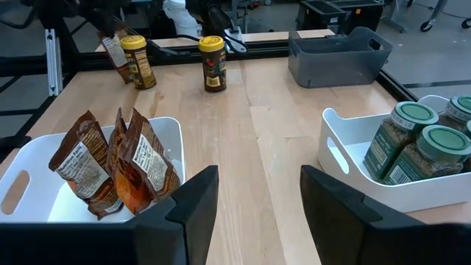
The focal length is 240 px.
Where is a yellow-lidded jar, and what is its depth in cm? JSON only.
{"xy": [133, 43], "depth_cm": 46.6}
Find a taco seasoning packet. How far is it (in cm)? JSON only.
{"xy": [135, 195], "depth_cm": 28.1}
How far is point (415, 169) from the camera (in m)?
0.260
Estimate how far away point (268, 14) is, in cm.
341.3
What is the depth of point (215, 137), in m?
0.415
